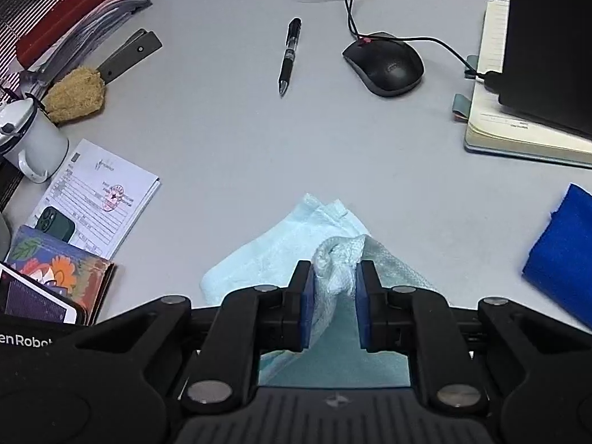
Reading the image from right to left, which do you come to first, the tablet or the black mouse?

The black mouse.

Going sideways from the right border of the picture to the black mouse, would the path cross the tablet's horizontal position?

No.

